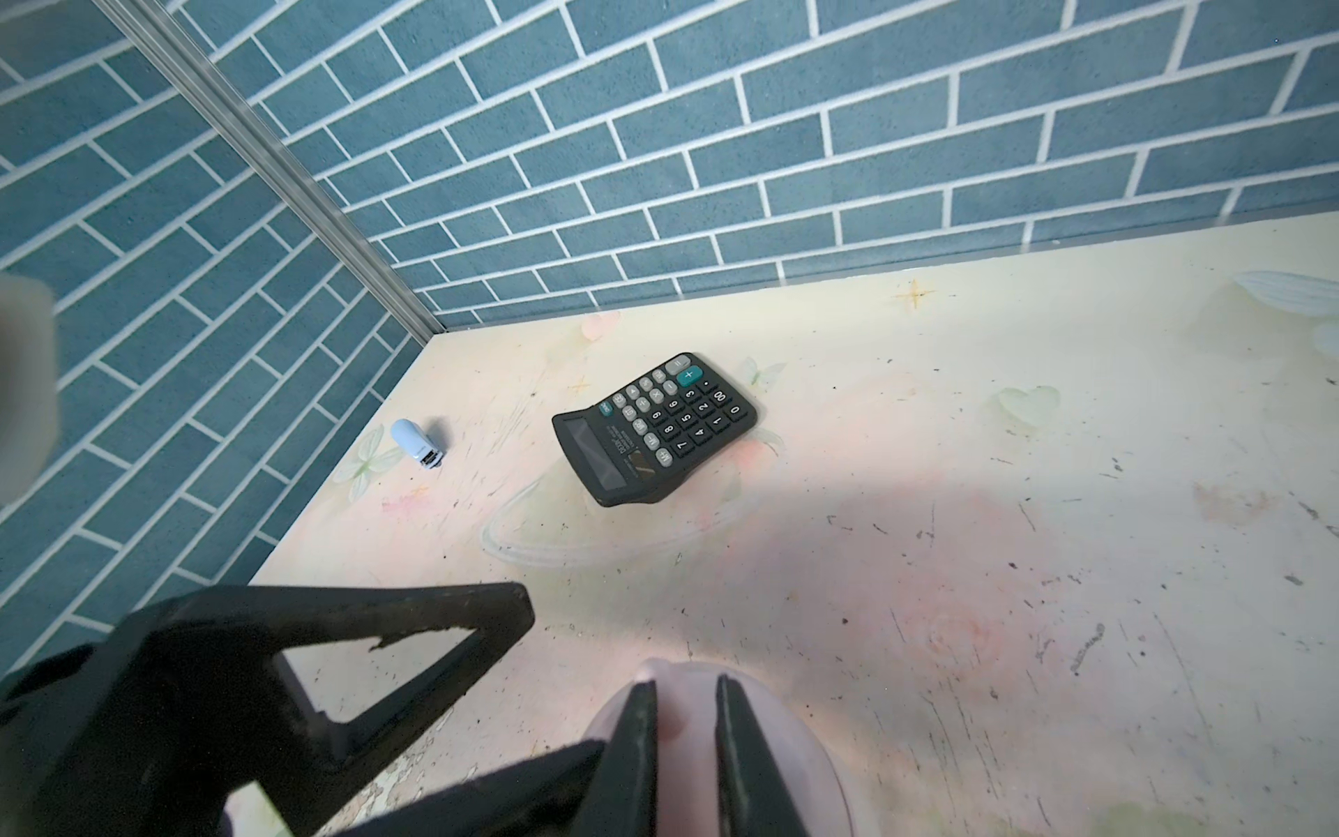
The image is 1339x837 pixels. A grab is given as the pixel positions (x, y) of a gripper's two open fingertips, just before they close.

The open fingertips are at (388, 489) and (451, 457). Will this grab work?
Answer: No

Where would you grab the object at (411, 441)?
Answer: [[407, 465], [439, 433]]

